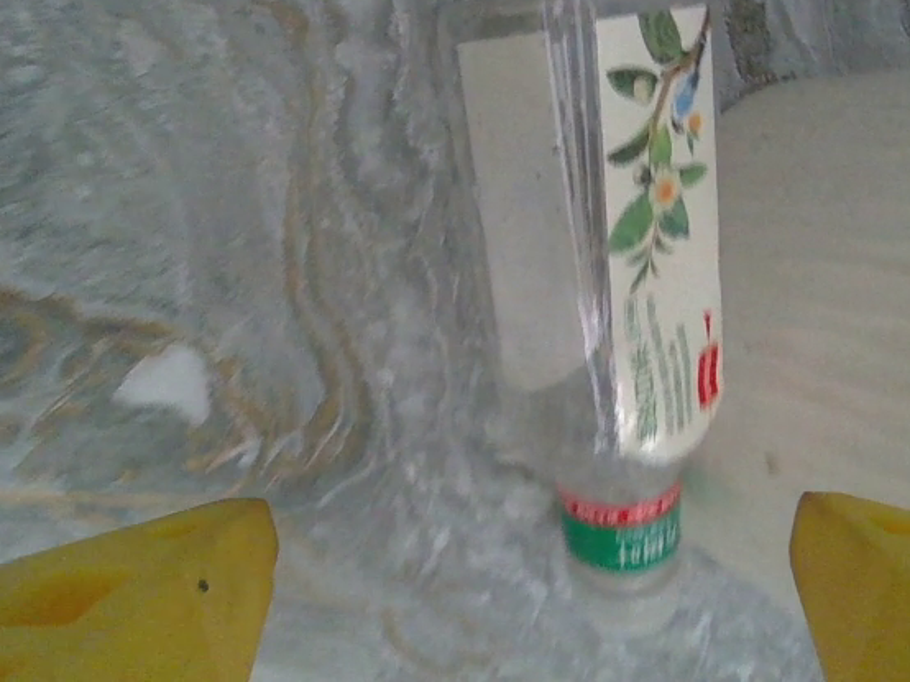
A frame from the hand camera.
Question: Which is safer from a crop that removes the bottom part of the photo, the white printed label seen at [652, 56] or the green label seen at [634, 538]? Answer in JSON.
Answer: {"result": "the white printed label"}

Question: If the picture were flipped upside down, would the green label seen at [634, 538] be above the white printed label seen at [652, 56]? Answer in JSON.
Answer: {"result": "yes"}

